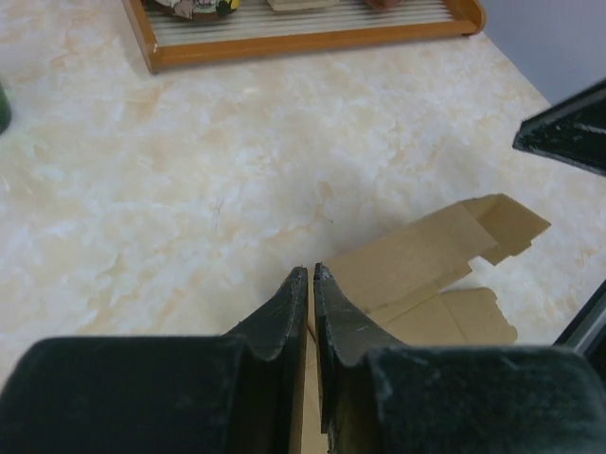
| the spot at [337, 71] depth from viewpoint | 0.47 m |
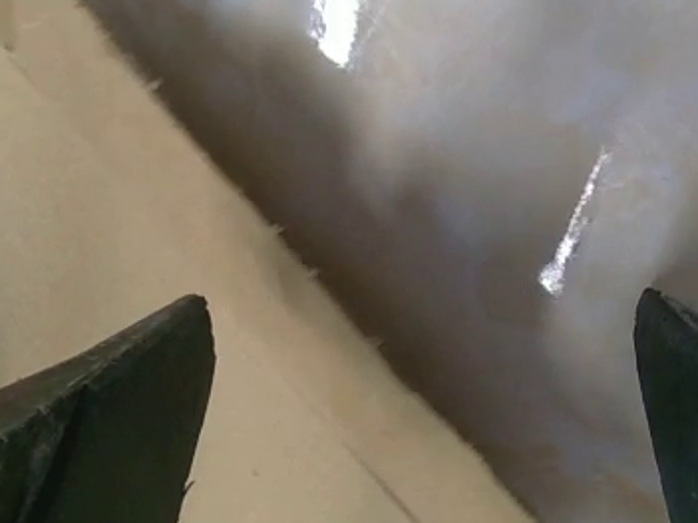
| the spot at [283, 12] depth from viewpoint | 0.17 m |
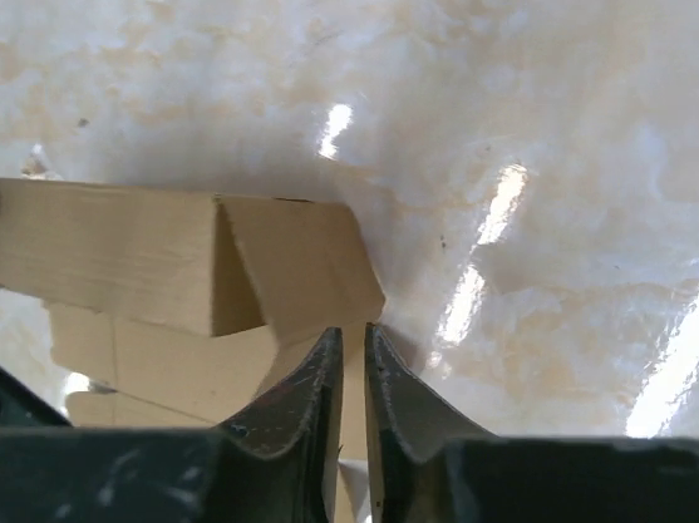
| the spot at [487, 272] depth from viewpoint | 0.22 m |
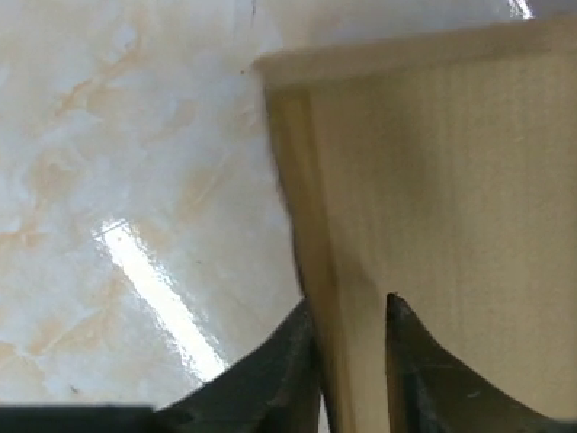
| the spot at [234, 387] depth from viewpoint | 0.09 m |
